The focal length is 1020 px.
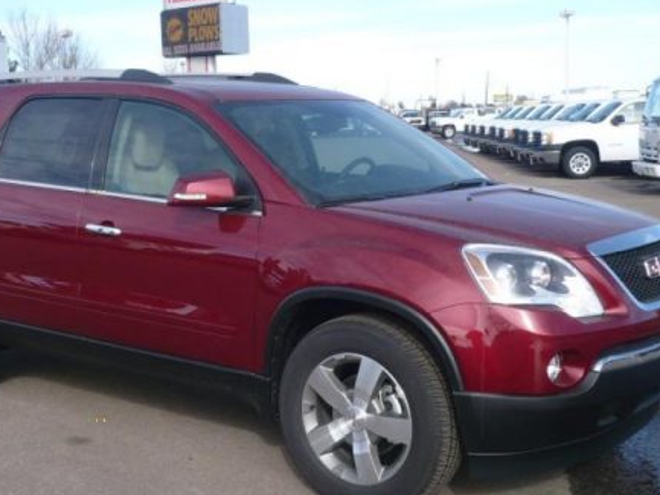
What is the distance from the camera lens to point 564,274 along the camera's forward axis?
3.96 meters

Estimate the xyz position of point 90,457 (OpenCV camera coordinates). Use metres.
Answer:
(-1.16, 1.02, 4.87)

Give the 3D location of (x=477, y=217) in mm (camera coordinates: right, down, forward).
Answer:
(615, -127, 4285)

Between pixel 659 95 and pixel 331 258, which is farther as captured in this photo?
pixel 659 95

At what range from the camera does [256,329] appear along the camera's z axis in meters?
4.44

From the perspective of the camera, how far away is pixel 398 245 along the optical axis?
408cm

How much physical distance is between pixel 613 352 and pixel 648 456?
1.19m

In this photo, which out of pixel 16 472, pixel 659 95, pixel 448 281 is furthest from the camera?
pixel 659 95

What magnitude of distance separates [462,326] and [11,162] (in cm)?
291

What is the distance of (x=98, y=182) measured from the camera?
5.07 meters

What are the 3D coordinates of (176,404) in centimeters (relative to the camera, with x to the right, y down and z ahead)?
(-87, 89, 569)

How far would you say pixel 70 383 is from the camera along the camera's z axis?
20.3 feet

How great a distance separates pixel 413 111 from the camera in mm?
62807

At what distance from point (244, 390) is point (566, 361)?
147 cm

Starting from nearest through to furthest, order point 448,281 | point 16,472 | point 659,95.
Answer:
point 448,281, point 16,472, point 659,95

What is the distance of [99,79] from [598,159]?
786 inches

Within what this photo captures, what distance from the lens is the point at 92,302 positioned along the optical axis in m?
5.01

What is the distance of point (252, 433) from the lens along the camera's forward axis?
206 inches

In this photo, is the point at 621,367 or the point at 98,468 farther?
the point at 98,468

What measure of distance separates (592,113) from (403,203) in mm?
21671

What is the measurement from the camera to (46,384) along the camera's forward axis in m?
6.16

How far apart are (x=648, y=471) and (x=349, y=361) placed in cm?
155

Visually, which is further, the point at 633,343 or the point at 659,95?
the point at 659,95
